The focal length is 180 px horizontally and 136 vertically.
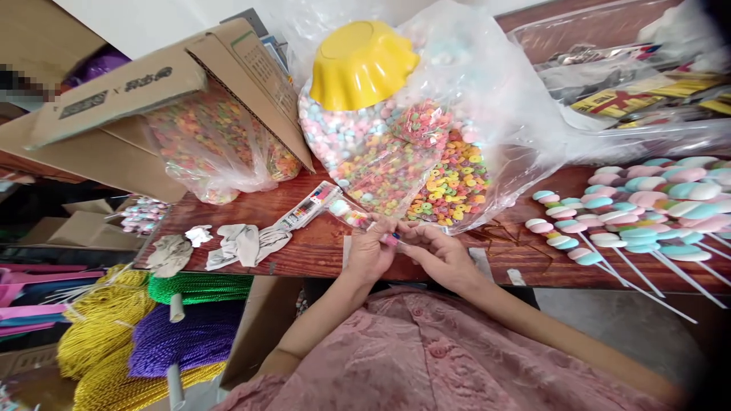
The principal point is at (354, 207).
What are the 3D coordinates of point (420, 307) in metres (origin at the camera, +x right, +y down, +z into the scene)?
(0.094, 0.189, 0.256)

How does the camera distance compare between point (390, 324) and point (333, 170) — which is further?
point (333, 170)

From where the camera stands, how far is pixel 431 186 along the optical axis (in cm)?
34.5

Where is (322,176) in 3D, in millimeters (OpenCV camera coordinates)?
(-89, -110, 484)

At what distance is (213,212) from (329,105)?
507 millimetres

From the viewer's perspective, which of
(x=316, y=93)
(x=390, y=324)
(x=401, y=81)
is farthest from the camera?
(x=316, y=93)

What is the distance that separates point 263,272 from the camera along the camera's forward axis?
39.1cm

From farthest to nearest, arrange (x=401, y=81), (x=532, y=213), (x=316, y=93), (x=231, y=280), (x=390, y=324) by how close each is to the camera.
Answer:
(x=231, y=280)
(x=316, y=93)
(x=401, y=81)
(x=532, y=213)
(x=390, y=324)

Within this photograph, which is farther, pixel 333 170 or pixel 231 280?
pixel 231 280

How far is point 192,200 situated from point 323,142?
0.52 meters

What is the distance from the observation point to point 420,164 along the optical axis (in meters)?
0.35

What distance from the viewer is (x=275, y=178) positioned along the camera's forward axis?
465mm

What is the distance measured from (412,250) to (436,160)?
0.721 feet

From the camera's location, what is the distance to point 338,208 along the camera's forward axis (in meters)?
0.27

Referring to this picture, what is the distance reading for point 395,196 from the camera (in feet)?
1.21

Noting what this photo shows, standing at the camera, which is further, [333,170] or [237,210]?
[237,210]

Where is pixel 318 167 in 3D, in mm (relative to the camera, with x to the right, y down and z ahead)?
(-103, -150, 504)

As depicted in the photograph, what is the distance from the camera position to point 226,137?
1.667ft

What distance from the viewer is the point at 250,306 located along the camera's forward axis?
0.63m

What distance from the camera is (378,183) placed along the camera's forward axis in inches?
15.31

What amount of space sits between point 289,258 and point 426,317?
0.941 feet

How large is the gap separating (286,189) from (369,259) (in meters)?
0.37

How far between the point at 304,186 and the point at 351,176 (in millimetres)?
144
